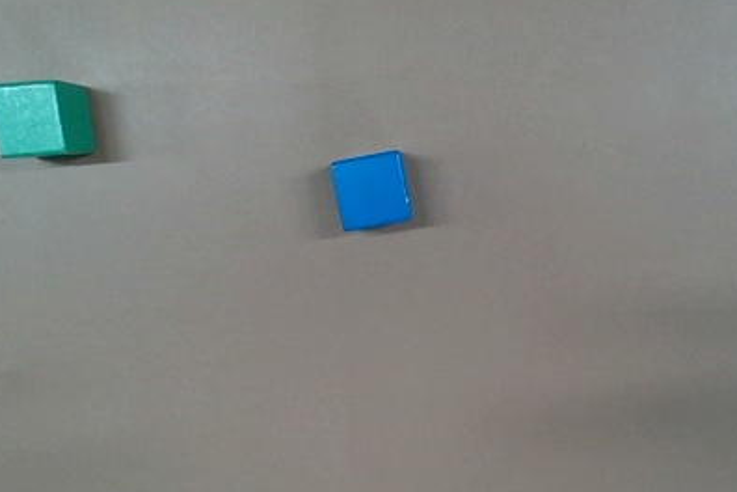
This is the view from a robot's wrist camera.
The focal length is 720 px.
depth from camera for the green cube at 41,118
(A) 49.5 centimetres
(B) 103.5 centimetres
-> A
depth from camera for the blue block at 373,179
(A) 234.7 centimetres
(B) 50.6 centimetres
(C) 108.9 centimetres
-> B
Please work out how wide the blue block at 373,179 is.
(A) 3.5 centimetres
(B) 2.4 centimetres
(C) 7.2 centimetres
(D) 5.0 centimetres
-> D
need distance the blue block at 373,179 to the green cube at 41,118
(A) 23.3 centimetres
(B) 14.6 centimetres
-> A
